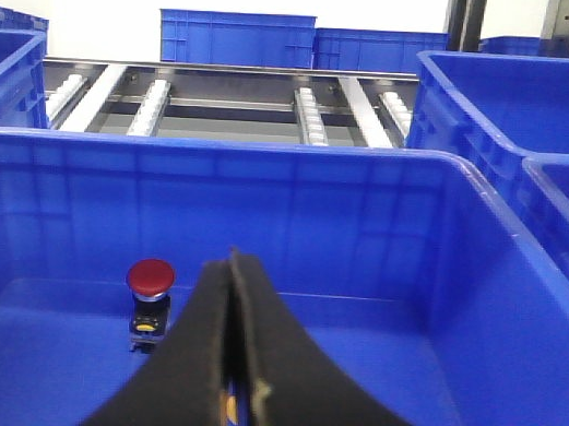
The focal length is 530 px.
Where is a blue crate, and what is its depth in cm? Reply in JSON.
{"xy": [196, 37], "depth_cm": 127.5}
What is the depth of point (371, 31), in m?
1.457
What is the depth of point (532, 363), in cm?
31.4
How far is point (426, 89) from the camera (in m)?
0.647
